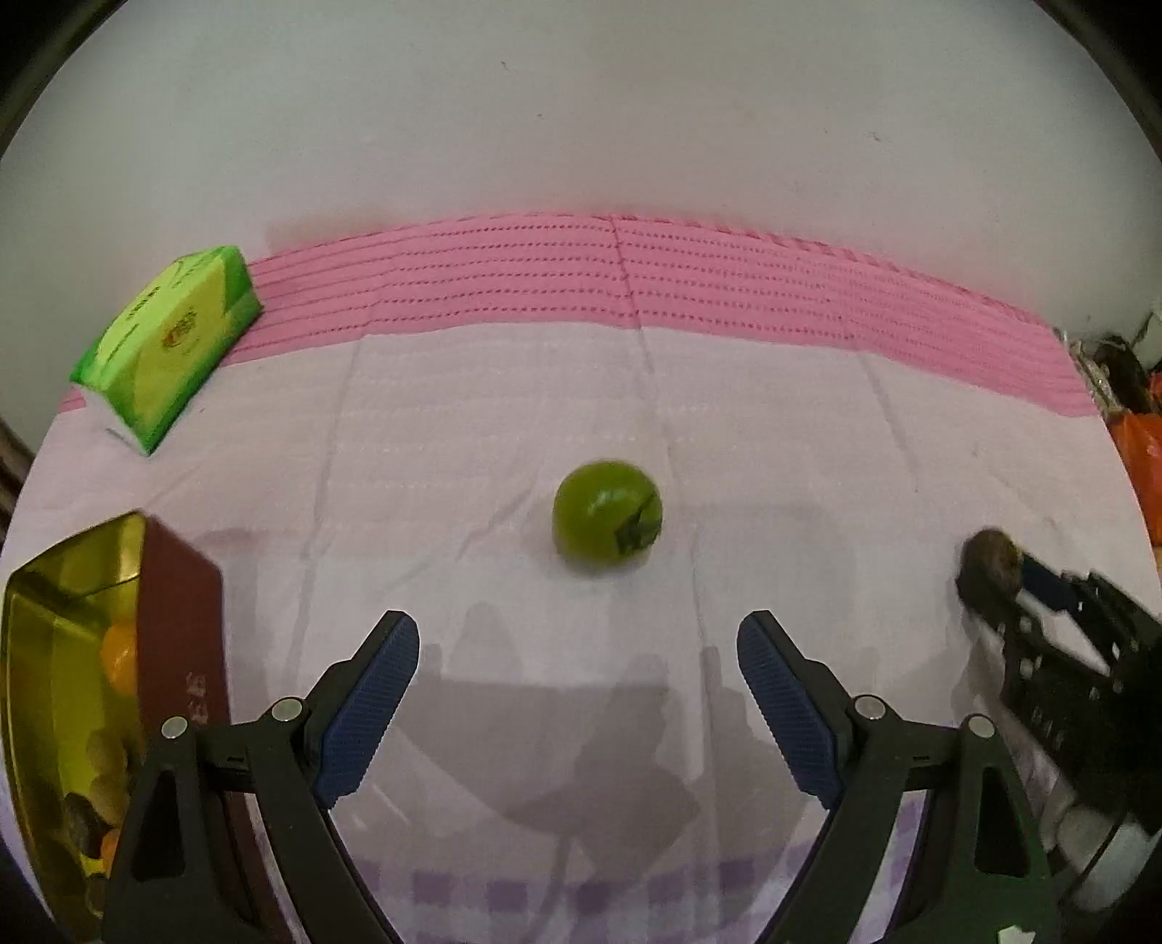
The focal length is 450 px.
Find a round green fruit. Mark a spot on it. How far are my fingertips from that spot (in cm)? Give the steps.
Where the fingertips would meet: at (576, 611), depth: about 13.1 cm
Round green fruit: at (607, 506), depth: about 14.0 cm
Ahead = object depth - fingertip depth = 14.0 - 13.1 = 0.9 cm
Right of the fingertips: about 1.0 cm
Down from the fingertips: about -3.1 cm
Distance = sqrt(ahead^2 + right^2 + down^2) = sqrt(0.9^2 + 1.0^2 + (-3.1)^2) = 3.4 cm
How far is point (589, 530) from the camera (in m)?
0.141
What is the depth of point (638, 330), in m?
0.232
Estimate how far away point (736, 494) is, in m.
0.180
